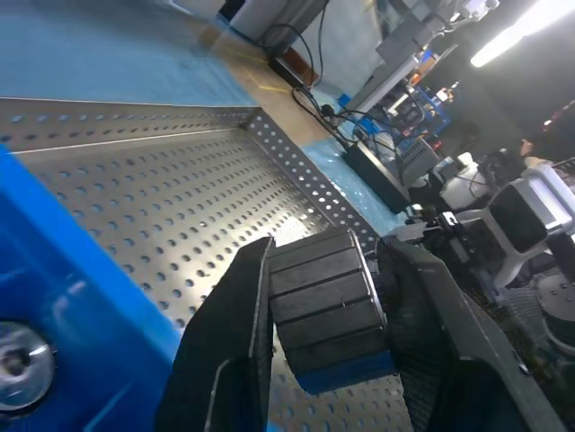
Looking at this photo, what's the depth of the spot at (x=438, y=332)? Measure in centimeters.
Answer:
6.0 cm
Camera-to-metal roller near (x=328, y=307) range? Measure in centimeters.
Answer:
7.9 cm
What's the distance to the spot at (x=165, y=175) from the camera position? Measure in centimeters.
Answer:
28.7 cm
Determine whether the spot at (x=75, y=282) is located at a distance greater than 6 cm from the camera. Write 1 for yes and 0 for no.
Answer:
1
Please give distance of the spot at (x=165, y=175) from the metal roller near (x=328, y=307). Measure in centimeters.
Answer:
24.1 cm
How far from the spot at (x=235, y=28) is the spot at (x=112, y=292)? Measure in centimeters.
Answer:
91.5 cm
